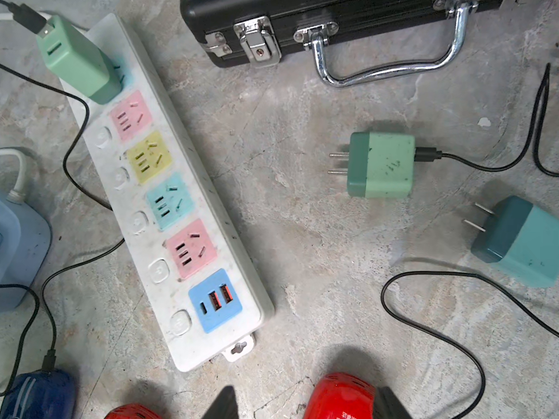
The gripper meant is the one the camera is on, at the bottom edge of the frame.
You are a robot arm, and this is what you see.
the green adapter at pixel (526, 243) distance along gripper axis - 4.0 inches
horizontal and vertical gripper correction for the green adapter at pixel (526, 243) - Right 5.6 inches, up 0.1 inches
